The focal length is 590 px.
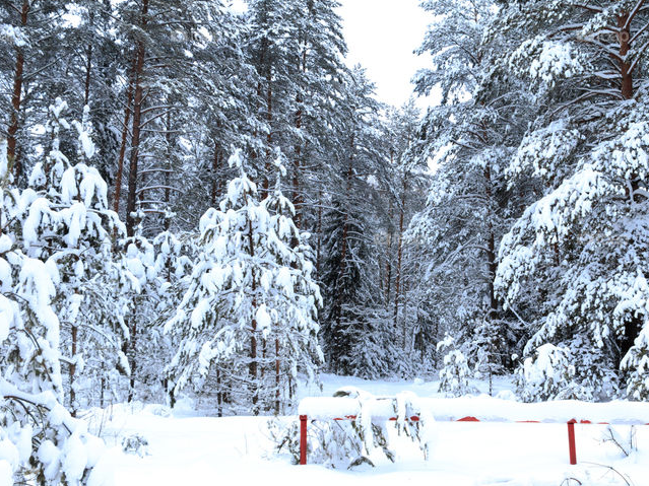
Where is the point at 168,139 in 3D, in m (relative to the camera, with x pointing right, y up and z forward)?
(-4.90, 3.27, 19.29)

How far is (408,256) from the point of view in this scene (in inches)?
1378

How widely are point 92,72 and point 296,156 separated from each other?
684 centimetres

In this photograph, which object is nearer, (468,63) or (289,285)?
(289,285)

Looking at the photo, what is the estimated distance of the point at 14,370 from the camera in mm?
4304

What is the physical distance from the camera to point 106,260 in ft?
29.4

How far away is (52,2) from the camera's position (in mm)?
16728

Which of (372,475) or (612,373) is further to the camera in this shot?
(612,373)

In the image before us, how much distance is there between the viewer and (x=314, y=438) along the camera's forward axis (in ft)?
18.5

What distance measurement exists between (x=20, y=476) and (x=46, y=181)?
18.3 feet

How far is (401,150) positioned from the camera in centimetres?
3359

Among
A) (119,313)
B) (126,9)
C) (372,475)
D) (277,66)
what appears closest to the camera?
(372,475)

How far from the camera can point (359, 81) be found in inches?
1159

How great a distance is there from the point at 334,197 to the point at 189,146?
9923 mm

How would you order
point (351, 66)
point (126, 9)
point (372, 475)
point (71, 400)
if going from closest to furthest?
point (372, 475) < point (71, 400) < point (126, 9) < point (351, 66)

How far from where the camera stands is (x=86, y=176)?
7.72 meters

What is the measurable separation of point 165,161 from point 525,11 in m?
11.1

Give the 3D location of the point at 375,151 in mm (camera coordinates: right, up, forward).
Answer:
(2247, 3973, 25629)

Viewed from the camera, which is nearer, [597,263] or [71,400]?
[71,400]

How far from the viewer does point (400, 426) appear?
5.07 metres

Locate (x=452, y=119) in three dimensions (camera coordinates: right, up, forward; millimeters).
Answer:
(3735, 3599, 16917)

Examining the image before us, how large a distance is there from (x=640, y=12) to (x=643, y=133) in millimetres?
4433

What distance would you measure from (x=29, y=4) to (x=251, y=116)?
6209 millimetres
